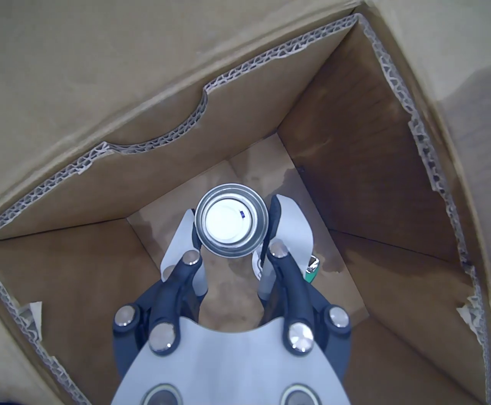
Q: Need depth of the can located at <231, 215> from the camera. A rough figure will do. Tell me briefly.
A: Measured from the camera, the can located at <231, 215> is 0.10m away.
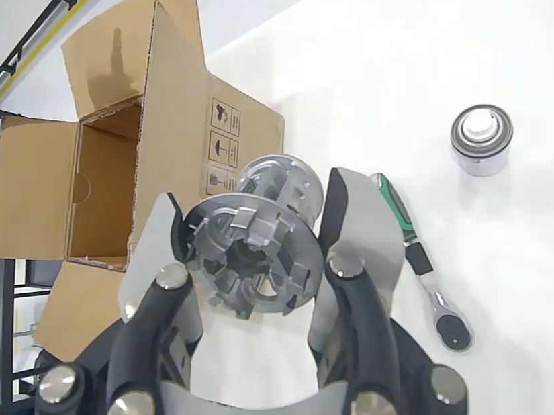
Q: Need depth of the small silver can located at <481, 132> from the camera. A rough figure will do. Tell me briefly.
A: Measured from the camera, the small silver can located at <481, 132> is 0.25m away.
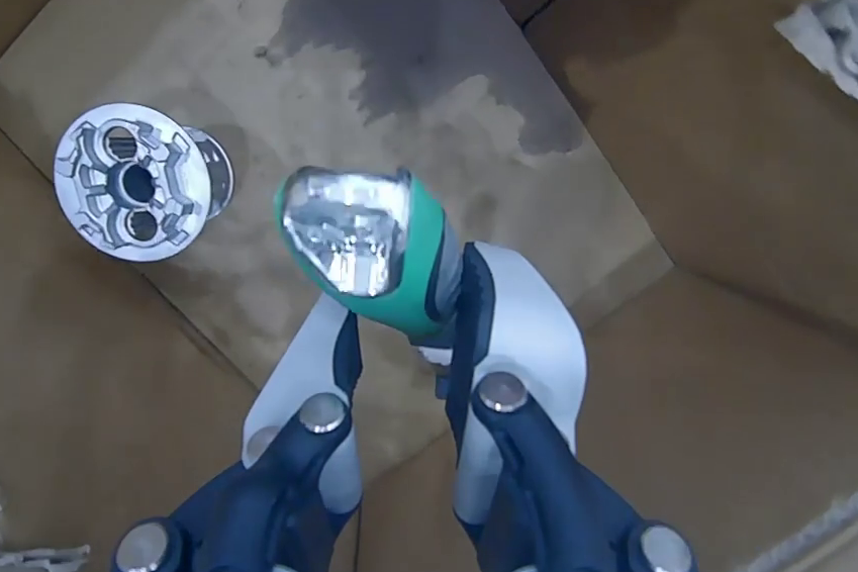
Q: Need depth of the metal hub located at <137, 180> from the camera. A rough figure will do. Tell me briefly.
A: Measured from the camera, the metal hub located at <137, 180> is 0.18m away.
